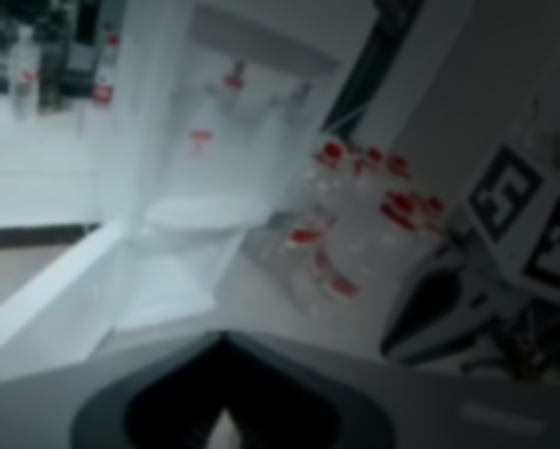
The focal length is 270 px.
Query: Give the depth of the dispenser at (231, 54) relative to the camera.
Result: It's about 274 mm away.
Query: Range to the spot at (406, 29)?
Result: 1138 mm, roughly.
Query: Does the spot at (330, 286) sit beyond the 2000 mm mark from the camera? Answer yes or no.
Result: no
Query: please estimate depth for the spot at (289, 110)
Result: I'd say 397 mm.
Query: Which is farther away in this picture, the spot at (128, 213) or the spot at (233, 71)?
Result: The spot at (128, 213) lies farther out.
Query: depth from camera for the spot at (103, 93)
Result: It's roughly 600 mm from the lens.
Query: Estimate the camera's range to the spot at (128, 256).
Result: Around 438 mm.
